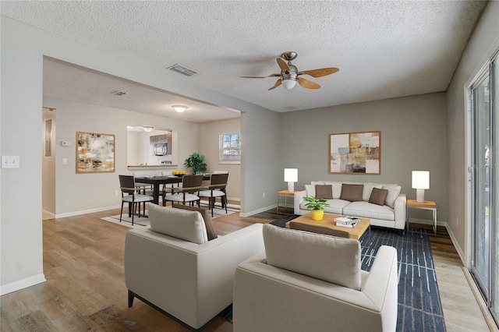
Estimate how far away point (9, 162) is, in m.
2.312
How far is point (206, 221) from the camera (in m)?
1.939
